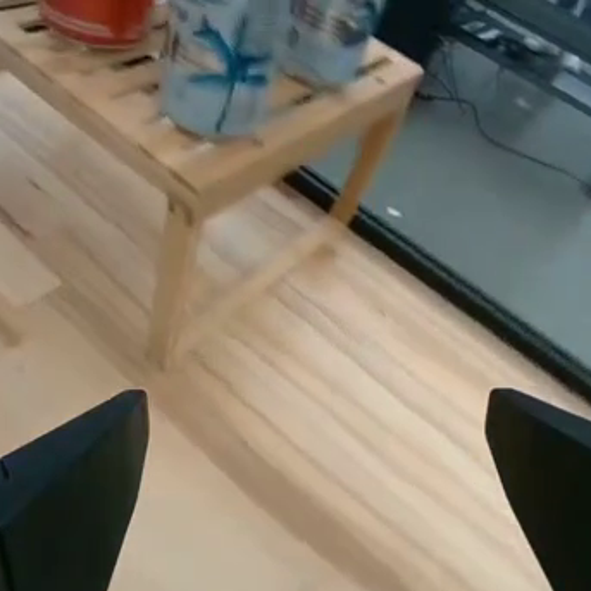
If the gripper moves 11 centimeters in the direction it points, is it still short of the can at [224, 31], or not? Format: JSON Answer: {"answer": true}
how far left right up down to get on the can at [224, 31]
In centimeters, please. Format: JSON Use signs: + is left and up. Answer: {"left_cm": 3.2, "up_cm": 8.7}
